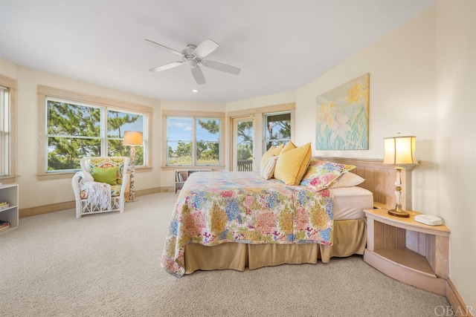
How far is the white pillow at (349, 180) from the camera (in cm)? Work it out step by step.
Edge pixels: (332, 183), (364, 180)
Actual size ≈ 35.5 cm
Size in the image = √((364 − 332)² + (183 − 180)²) = 32 px
Focal length ≈ 190 px
Distance from the camera = focal length × actual size ÷ size in the image = 190 × 35.5 ÷ 32 = 210.8 cm
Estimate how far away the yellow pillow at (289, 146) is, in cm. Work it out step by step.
Edge pixels: (281, 151), (296, 146)
Actual size ≈ 24.1 cm
Size in the image = √((296 − 281)² + (151 − 146)²) = 16 px
Distance from the camera = focal length × actual size ÷ size in the image = 190 × 24.1 ÷ 16 = 286.2 cm
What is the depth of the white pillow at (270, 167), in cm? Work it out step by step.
Edge pixels: (273, 156), (266, 179)
Actual size ≈ 34.4 cm
Size in the image = √((273 − 266)² + (179 − 156)²) = 24 px
Distance from the camera = focal length × actual size ÷ size in the image = 190 × 34.4 ÷ 24 = 272.3 cm
